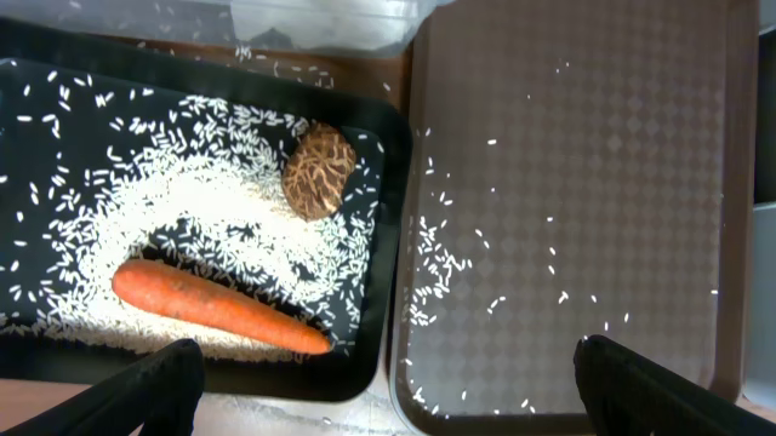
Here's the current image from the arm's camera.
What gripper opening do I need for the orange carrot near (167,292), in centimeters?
Around 2.5 centimeters
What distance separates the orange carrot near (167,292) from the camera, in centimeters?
Around 22.9 centimeters
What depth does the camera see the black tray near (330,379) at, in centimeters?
Around 26.3 centimeters
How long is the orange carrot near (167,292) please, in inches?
Around 5.1 inches
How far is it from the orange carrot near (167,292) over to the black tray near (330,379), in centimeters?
Around 11.6 centimeters
